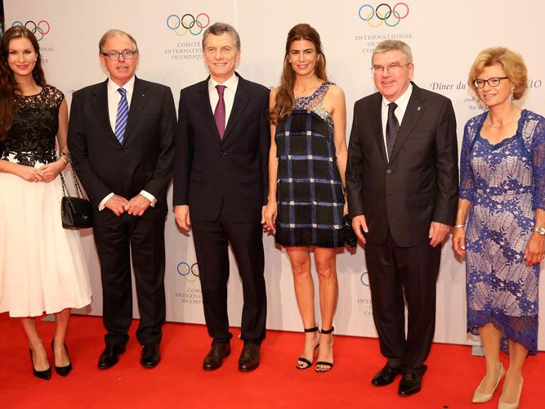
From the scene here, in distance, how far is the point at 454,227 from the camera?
11.0 feet

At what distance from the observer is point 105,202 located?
3.74 m

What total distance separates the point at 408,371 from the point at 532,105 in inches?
73.6

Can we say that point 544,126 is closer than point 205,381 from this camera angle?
Yes

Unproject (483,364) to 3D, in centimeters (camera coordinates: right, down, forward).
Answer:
(137, 104, 386)

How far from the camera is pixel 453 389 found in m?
3.50

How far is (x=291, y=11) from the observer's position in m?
4.14

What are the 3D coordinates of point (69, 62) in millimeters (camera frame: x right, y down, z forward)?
(-1600, -1115, 4663)

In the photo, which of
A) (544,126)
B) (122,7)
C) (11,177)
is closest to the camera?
(544,126)

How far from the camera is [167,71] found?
14.7 ft

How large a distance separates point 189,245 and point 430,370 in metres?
2.01

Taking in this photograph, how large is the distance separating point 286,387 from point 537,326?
4.78ft

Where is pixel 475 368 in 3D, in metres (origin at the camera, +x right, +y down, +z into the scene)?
(1.30, 1.05, 3.80)

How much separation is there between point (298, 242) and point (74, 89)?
2.32 metres

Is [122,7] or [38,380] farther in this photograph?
[122,7]

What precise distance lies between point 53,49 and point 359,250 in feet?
9.35

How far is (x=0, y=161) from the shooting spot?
3579mm

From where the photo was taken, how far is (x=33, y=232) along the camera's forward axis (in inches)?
143

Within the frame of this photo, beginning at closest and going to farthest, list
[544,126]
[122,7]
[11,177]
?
[544,126] < [11,177] < [122,7]

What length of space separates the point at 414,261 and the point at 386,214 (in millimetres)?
313

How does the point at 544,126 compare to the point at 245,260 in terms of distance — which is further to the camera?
the point at 245,260

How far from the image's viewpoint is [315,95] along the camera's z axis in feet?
11.6

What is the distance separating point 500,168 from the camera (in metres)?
3.03
